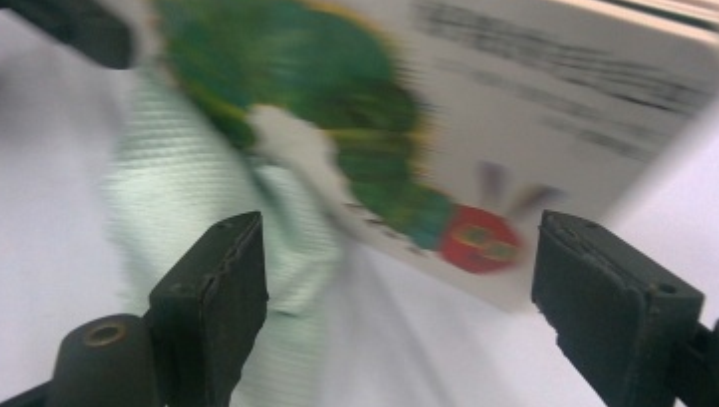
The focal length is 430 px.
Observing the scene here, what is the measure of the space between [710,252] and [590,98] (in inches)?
5.91

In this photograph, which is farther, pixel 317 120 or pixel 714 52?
pixel 317 120

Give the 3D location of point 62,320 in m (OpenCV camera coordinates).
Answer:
(-0.125, 0.049, 0.180)

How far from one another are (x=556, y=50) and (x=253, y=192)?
0.387ft

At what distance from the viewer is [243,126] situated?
16.0 cm

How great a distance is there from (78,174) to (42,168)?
0.81 inches

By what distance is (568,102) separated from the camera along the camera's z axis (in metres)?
0.087

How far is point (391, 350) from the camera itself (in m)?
0.168

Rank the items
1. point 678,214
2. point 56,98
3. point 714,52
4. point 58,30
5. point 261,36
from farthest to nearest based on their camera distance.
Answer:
point 56,98
point 678,214
point 58,30
point 261,36
point 714,52

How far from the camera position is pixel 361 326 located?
0.173 m

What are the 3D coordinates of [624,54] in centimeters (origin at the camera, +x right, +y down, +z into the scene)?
(4.6, -2.5, 7.4)

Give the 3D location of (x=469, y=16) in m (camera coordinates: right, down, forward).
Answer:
(0.021, -0.035, 0.083)

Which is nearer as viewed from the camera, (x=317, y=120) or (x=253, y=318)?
(x=253, y=318)

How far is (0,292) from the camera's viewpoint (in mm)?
187

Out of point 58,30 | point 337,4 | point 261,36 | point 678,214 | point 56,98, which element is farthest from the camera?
point 56,98

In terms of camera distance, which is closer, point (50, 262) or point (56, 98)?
point (50, 262)

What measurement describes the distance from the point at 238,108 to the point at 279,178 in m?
0.032

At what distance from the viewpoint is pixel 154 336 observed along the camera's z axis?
67mm

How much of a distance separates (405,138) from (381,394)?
0.098m

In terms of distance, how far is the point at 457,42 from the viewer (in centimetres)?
8.9

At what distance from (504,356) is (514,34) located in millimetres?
126

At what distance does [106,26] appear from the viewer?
0.140 metres

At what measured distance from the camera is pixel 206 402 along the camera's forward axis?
2.66 inches
